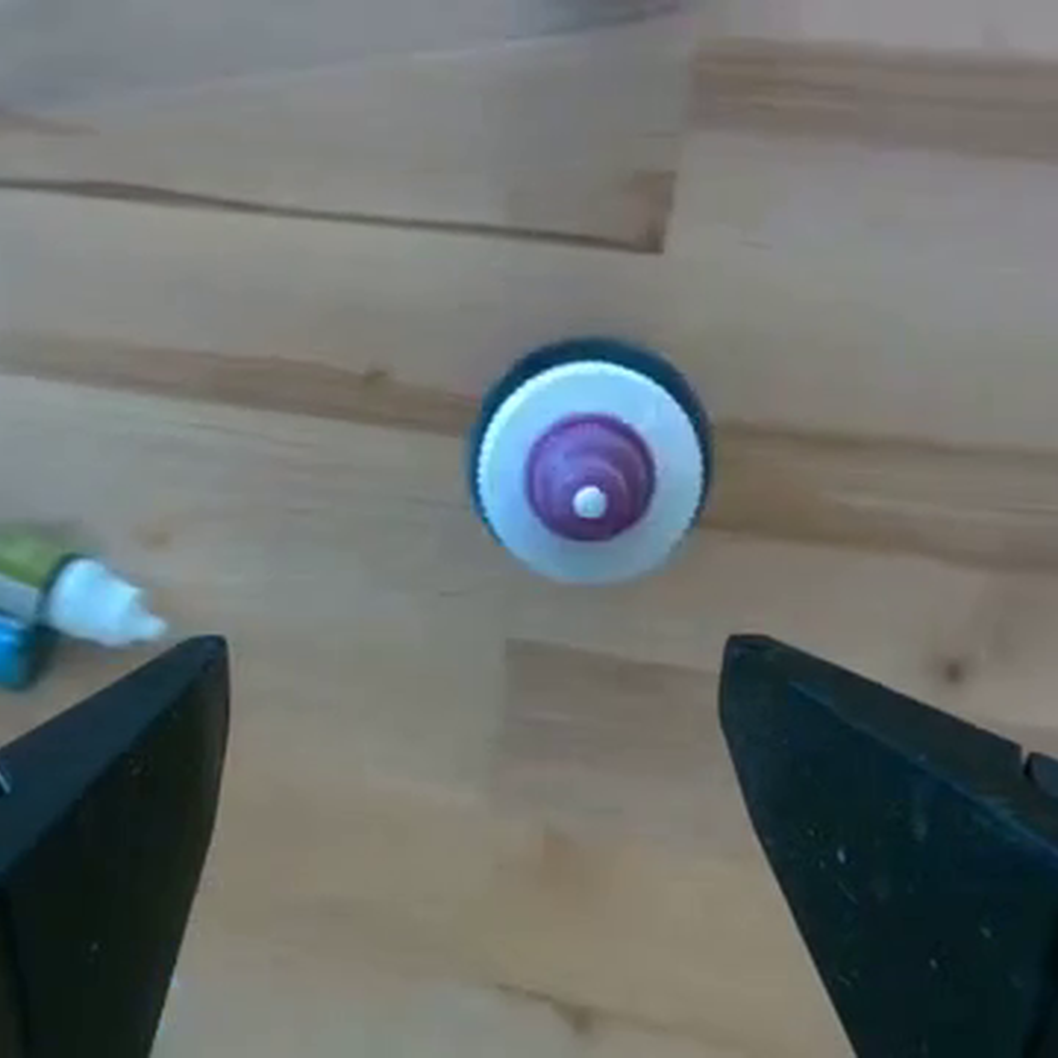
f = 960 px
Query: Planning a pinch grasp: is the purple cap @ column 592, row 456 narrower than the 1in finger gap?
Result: yes
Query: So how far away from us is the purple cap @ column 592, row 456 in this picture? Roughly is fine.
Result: ~11cm
